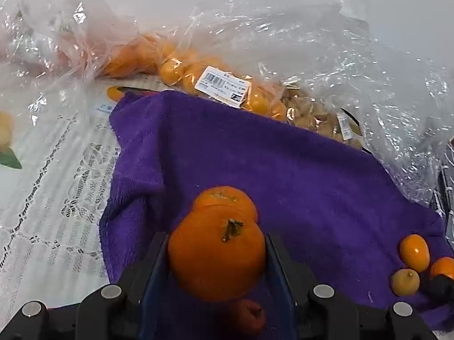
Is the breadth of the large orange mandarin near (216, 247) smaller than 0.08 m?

Yes.

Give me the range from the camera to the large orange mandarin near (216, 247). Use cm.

Approx. 10.0 cm.

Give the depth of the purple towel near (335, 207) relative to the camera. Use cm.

Approx. 24.9 cm.

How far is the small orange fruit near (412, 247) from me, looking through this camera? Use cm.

Approx. 21.5 cm.

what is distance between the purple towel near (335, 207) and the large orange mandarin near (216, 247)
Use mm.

Approx. 190 mm.

